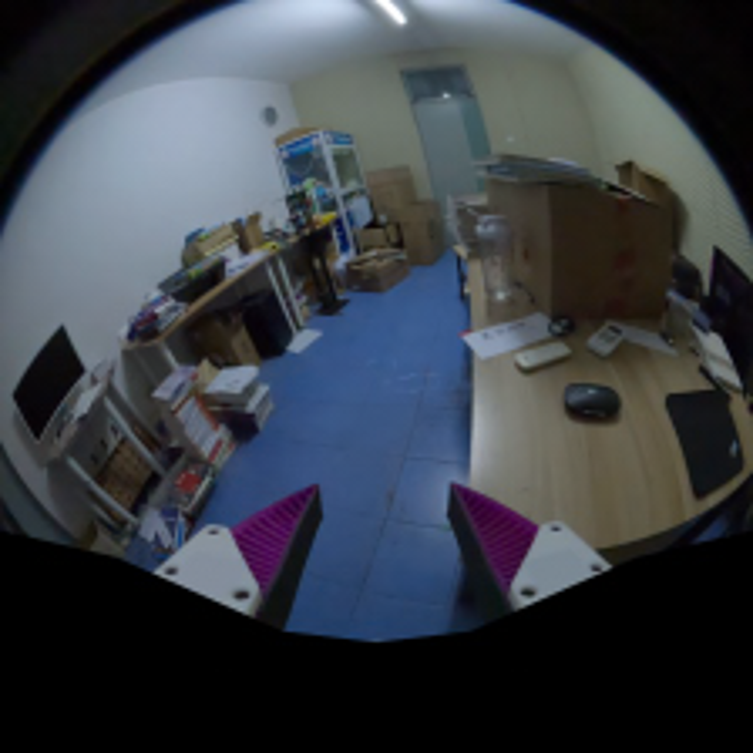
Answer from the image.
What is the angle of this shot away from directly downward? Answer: roughly 52°
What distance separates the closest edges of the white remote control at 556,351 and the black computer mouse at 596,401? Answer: roughly 8 cm
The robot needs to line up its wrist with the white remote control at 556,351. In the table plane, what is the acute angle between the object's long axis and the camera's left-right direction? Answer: roughly 10°
